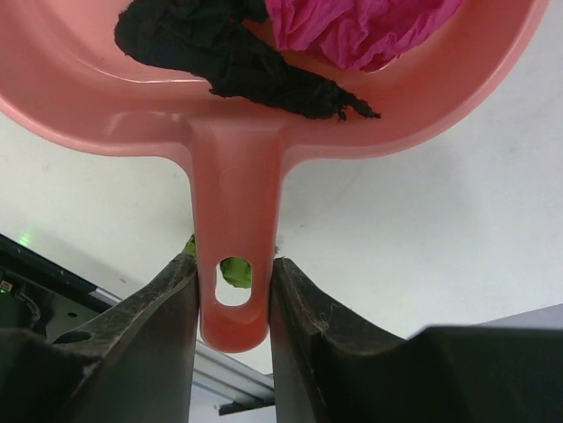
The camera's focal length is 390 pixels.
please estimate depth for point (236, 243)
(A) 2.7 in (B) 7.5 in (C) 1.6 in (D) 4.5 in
(D) 4.5 in
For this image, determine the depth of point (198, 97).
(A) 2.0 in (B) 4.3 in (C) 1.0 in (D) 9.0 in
(B) 4.3 in
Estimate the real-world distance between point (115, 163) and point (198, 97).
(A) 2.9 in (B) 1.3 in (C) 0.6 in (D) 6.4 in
(A) 2.9 in
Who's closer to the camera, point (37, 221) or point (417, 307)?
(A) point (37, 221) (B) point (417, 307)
(A) point (37, 221)
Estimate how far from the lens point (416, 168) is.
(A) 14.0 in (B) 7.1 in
(B) 7.1 in
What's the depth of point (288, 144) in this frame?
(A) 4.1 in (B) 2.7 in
(A) 4.1 in
